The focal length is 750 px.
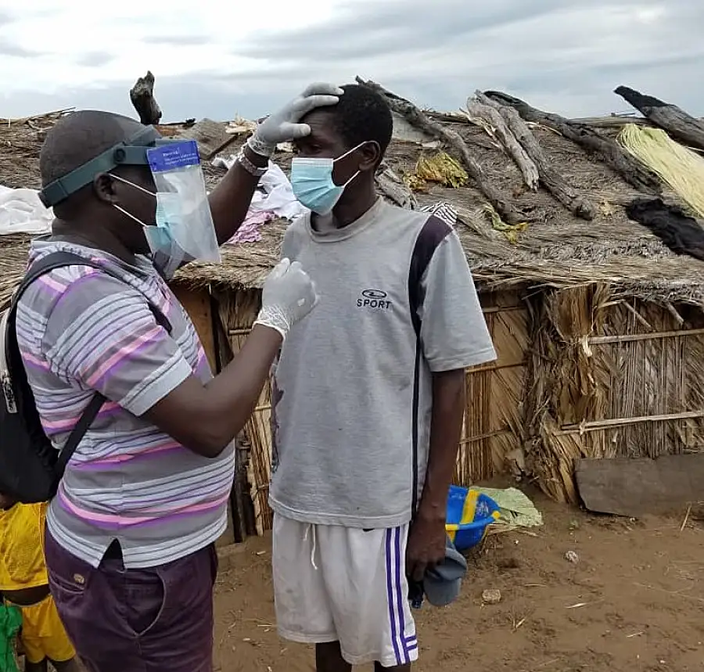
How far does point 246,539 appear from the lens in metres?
5.20

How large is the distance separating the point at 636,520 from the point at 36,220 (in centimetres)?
474

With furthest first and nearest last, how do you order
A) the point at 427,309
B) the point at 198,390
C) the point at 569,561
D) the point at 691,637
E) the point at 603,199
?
the point at 603,199
the point at 569,561
the point at 691,637
the point at 427,309
the point at 198,390

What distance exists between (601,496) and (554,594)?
136cm

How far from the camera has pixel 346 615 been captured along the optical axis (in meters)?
2.18

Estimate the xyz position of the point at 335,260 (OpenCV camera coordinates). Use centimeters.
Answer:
(-5, -21, 213)

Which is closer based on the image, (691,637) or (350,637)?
(350,637)

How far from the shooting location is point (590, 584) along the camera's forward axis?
4.64m

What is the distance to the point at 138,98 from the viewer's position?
5.33m

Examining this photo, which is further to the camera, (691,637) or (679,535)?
(679,535)

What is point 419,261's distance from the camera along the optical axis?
205cm

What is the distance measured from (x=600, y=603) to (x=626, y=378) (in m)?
2.04

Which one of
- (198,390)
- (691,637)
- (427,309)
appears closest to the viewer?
(198,390)

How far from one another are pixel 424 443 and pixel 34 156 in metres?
5.35

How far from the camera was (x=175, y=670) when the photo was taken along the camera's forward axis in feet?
5.65

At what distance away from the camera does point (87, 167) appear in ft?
5.11

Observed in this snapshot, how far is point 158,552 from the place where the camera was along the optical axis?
5.45ft

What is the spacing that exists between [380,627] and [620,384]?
4222 millimetres

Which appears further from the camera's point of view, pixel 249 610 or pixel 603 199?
pixel 603 199

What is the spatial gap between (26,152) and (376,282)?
5.28 metres

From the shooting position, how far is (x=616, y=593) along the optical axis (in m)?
4.50

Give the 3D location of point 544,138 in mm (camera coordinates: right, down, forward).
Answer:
(2069, -2124, 8094)

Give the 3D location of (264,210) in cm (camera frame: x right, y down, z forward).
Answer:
(-64, -92, 551)
